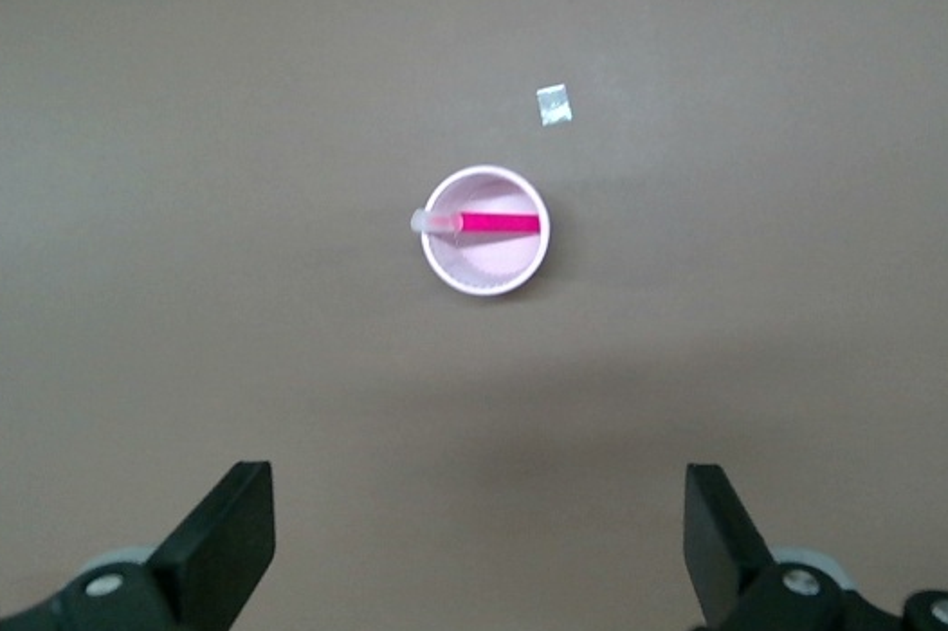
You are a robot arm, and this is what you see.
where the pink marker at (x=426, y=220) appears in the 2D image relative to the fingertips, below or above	above
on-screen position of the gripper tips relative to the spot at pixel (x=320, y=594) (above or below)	above
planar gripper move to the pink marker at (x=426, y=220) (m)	left by 0.06; up by 0.03
